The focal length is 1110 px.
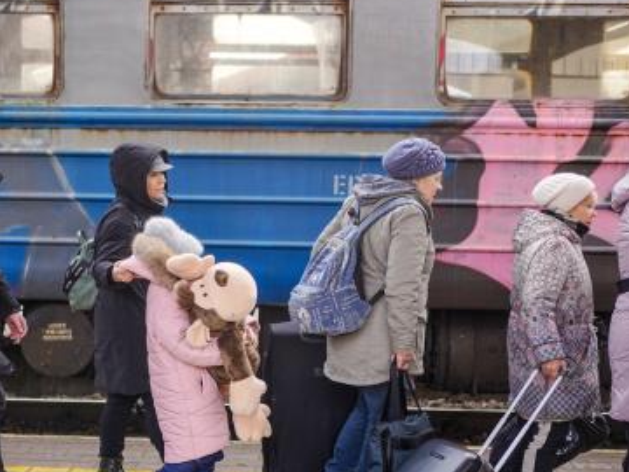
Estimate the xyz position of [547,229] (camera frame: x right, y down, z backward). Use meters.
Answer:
(0.92, -0.02, -4.42)

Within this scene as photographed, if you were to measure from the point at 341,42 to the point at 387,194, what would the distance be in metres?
1.80

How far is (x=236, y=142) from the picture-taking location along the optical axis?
618cm

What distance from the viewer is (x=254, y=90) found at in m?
6.18

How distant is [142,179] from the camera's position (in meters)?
4.74

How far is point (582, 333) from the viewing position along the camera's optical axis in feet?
14.4

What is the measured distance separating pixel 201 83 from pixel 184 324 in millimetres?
2146

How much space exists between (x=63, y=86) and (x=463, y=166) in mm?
2269

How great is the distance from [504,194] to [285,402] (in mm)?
1976

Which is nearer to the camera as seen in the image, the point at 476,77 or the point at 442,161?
the point at 442,161

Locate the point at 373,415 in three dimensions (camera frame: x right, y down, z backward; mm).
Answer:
(247, 756, -4660)

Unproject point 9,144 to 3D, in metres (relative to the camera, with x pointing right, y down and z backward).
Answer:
(-1.72, -0.52, -6.20)

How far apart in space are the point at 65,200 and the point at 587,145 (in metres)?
2.92

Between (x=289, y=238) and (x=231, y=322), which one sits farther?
(x=289, y=238)

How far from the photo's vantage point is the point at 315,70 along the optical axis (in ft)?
20.3

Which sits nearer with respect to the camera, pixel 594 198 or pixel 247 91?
pixel 594 198

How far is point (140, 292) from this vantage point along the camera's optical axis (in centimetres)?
462

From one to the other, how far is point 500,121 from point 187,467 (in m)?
2.79

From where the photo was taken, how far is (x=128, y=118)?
6.13 meters

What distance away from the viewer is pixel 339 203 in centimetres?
620

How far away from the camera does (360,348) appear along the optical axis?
4.59 m
